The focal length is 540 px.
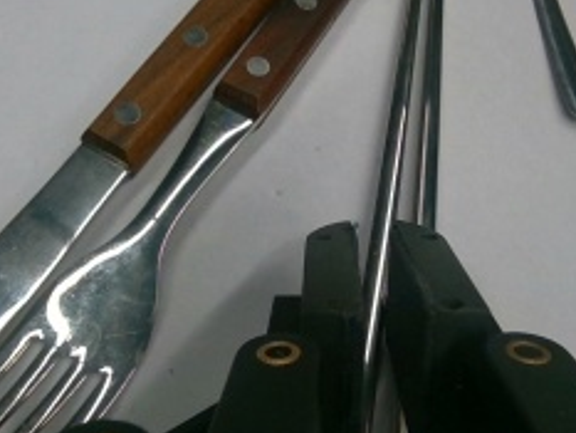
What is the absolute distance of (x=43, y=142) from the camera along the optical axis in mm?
131

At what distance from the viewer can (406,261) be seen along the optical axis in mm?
87

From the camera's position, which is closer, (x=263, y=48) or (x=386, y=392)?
(x=386, y=392)

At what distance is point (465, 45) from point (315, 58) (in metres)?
0.046

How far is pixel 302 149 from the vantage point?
0.444 feet

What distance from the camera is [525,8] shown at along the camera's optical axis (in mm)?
166

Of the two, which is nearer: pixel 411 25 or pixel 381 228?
pixel 381 228

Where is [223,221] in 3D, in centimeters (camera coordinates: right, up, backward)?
(-1.4, -0.1, -12.5)

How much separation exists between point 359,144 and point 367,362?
2.50 inches

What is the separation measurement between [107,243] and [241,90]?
47 millimetres

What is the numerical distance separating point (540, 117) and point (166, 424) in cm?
12.4

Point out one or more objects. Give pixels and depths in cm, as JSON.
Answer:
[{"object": "wooden-handled knife", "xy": [169, 58], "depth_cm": 13.1}, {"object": "fork", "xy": [169, 226], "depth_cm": 12.1}]

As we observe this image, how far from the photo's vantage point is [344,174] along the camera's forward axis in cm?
13.3

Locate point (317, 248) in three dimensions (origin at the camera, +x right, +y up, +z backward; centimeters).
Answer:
(0.5, -0.6, -9.2)

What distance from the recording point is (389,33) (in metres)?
0.156

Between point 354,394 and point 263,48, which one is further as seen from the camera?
point 263,48

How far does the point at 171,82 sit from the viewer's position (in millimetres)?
128

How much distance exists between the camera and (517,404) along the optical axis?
0.187 ft
